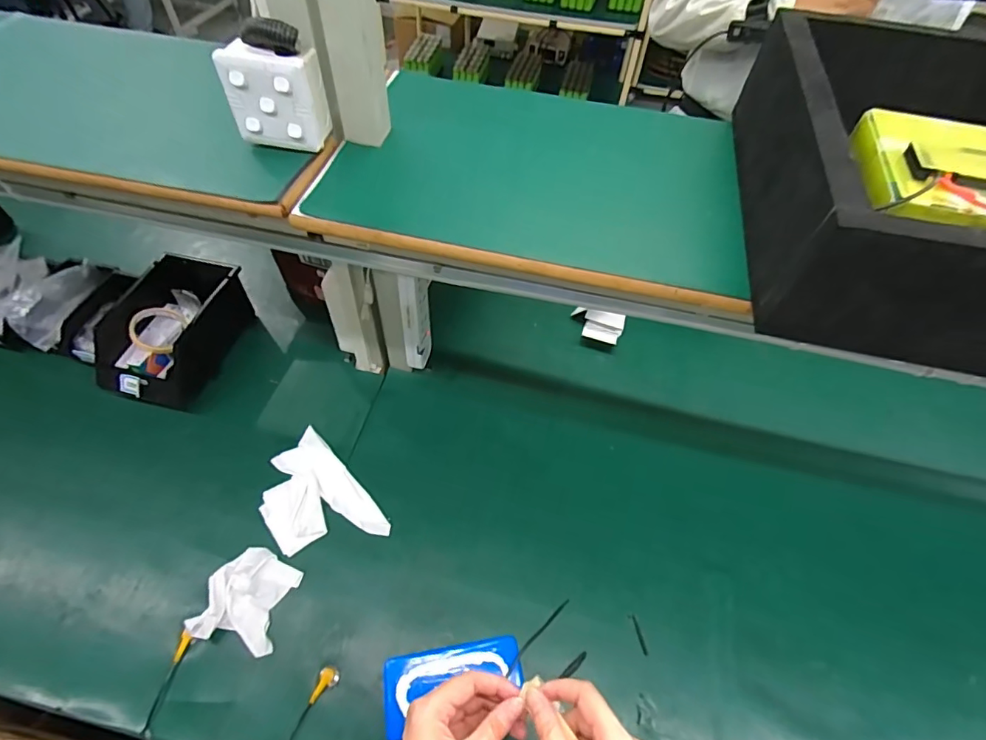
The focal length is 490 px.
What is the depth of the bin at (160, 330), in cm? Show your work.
Edges: (229, 265), (123, 396)
True size ≈ 29.6 cm
Size in pixels = √((229 - 123)² + (396 - 265)²) = 169 px
Depth = focal length · true size / size in pixels = 490 · 29.6 / 169 = 85.8 cm
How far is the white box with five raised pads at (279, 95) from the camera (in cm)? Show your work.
Edges: (213, 51), (323, 147)
True size ≈ 14.5 cm
Size in pixels = √((323 - 213)² + (147 - 51)²) = 146 px
Depth = focal length · true size / size in pixels = 490 · 14.5 / 146 = 48.7 cm
